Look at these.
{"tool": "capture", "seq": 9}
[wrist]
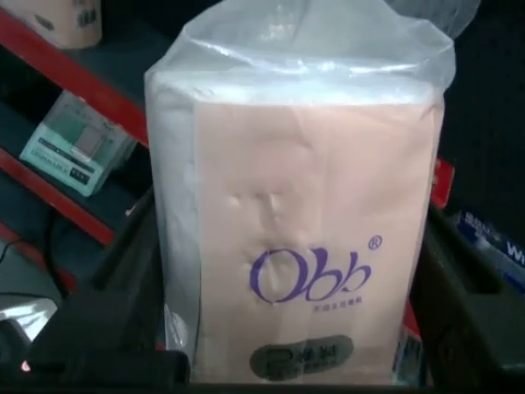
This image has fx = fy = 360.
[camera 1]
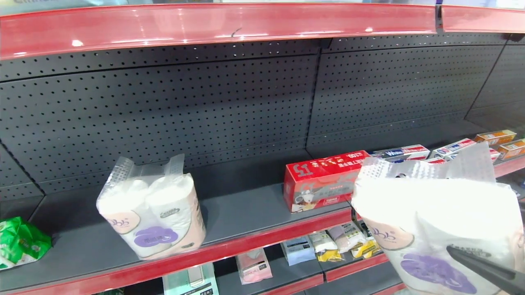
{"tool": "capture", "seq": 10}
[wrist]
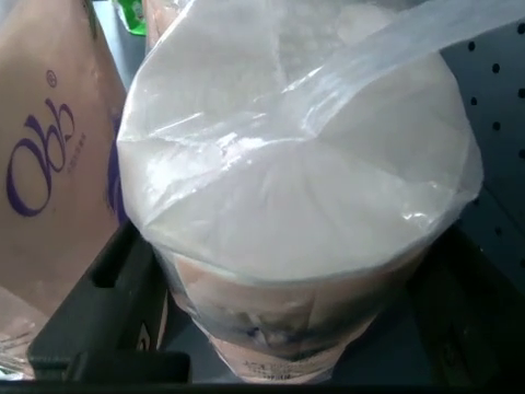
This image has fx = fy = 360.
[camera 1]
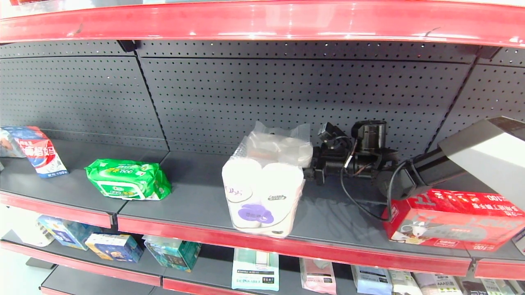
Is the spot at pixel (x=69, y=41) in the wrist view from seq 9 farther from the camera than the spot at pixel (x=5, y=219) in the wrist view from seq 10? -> yes
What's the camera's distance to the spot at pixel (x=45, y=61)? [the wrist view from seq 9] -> 480 millimeters
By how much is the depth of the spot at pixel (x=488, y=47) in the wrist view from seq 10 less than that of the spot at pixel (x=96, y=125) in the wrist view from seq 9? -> 540 millimeters
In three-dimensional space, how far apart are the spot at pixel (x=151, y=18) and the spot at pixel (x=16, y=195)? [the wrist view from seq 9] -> 852 millimeters
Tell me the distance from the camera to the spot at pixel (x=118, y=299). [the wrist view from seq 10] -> 77 millimeters
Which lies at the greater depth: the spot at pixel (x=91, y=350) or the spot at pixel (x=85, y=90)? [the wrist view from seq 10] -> the spot at pixel (x=85, y=90)
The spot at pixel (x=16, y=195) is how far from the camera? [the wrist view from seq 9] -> 1087 millimeters
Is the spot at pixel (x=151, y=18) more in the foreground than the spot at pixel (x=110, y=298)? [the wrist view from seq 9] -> no
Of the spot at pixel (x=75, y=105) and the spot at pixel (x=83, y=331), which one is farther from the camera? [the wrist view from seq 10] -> the spot at pixel (x=75, y=105)
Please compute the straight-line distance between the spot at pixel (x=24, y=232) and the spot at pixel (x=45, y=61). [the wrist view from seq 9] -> 811 millimeters
